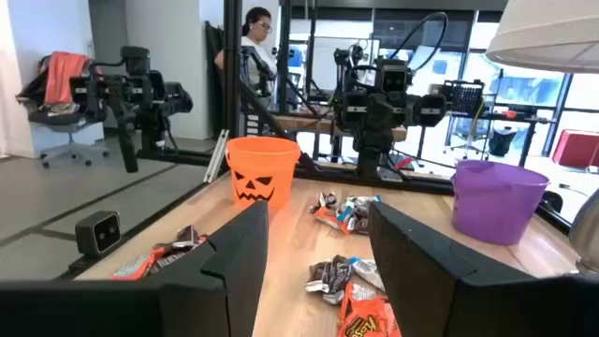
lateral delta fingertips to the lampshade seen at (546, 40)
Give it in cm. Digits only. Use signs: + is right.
16.0
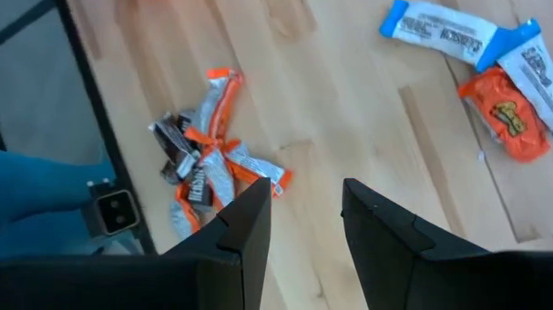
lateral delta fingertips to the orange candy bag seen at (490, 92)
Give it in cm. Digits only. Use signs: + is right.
14.6
